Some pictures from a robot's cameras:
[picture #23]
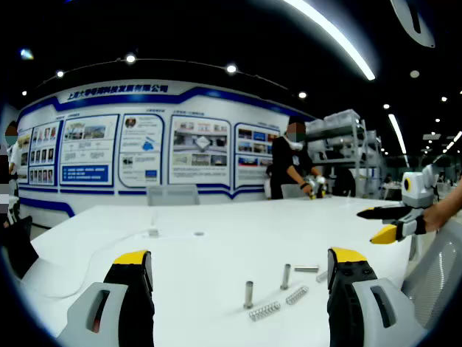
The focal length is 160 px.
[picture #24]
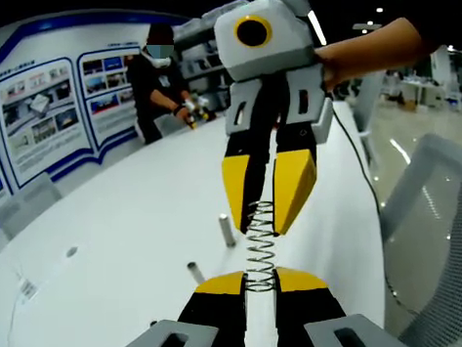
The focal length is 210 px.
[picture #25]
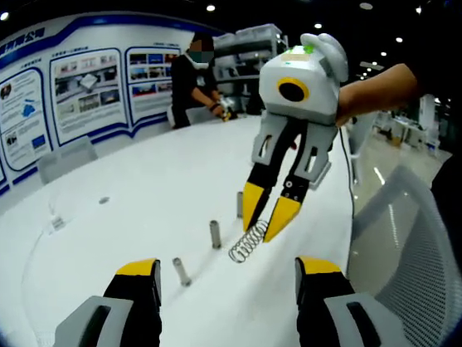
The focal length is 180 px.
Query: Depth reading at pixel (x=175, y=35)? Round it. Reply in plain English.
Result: The camera is 205 cm from pixel (x=175, y=35).
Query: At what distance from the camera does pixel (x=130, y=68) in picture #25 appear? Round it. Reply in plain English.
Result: The camera is 171 cm from pixel (x=130, y=68) in picture #25.
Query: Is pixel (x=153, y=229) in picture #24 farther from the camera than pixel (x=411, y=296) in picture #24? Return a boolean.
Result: true
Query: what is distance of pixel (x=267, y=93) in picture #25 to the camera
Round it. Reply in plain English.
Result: I'd say 15 cm.
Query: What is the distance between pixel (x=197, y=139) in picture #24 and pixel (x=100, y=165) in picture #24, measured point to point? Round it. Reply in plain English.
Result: roughly 160 cm
